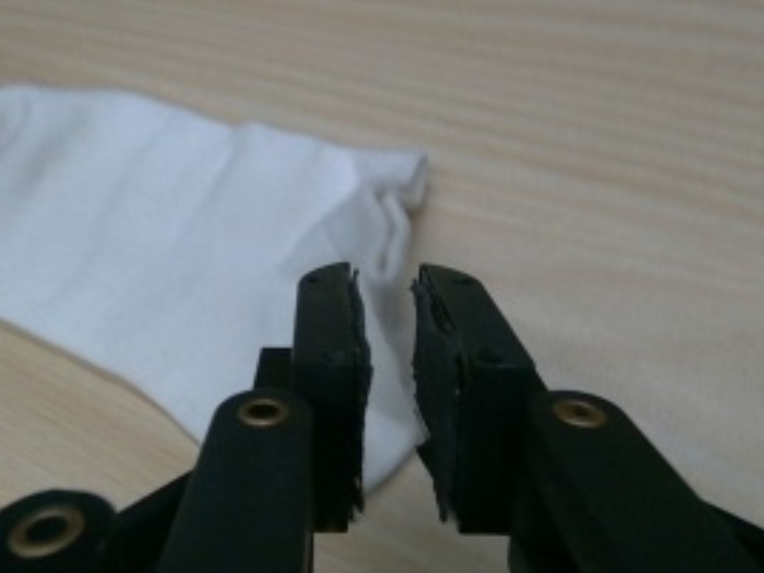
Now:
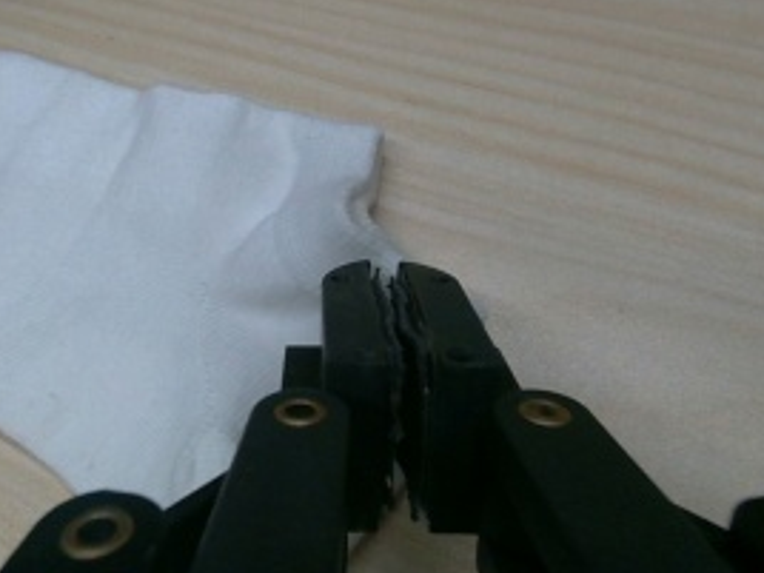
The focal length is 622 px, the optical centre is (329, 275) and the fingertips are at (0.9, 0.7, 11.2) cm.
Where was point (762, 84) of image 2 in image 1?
[727, 105]
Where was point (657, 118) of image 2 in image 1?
[641, 132]
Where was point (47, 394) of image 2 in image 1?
[158, 351]
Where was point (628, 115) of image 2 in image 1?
[618, 130]
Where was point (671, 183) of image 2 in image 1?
[652, 182]
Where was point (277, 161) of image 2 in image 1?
[341, 177]
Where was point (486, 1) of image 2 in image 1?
[503, 44]
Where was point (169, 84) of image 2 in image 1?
[257, 120]
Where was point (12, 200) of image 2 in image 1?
[129, 203]
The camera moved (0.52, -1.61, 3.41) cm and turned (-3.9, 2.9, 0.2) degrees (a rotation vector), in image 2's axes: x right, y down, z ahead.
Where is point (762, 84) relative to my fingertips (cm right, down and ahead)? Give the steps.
Match in image 1: (727, 105)
Lens distortion: small
Corrected for the turn = (727, 105) rotated by (3.9, -2.9, -0.2) degrees = (691, 63)
Disparity in x = 691 - 762 = -71 px
Pixels from centre = 691 - 329 = 362 px
Depth = (focal length · move right - pixels from centre · move ahead) / disparity = (622 · 0.52 - 362 · 3.41) / (-71) = (323.44 - 1234.42) / (-71) = -910.98 / (-71) = 12.8 cm
Right of the camera = (x - centre x) · depth / focal length = (762 - 329) · 12.8 / 622 = 8.9 cm
Down from the camera = (y - centre y) · depth / focal length = (84 - 275) · 12.8 / 622 = -3.9 cm
Offset = (right, down, depth) - fingertips = (8.9, -3.9, 12.8) - (0.9, 0.7, 11.2) = (8.0, -4.6, 1.6) cm
Would closing now pinch that exact spot? no
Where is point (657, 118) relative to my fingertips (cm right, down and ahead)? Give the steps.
Match in image 1: (641, 132)
Lens distortion: small
Corrected for the turn = (641, 132) rotated by (3.9, -2.9, -0.2) degrees = (607, 90)
Disparity in x = 607 - 657 = -50 px
Pixels from centre = 607 - 329 = 278 px
Depth = (focal length · move right - pixels from centre · move ahead) / disparity = (622 · 0.52 - 278 · 3.41) / (-50) = (323.44 - 947.98) / (-50) = -624.54 / (-50) = 12.5 cm
Right of the camera = (x - centre x) · depth / focal length = (657 - 329) · 12.5 / 622 = 6.6 cm
Down from the camera = (y - centre y) · depth / focal length = (118 - 275) · 12.5 / 622 = -3.2 cm
Offset = (right, down, depth) - fingertips = (6.6, -3.2, 12.5) - (0.9, 0.7, 11.2) = (5.7, -3.9, 1.3) cm
Would closing now pinch that exact spot? no
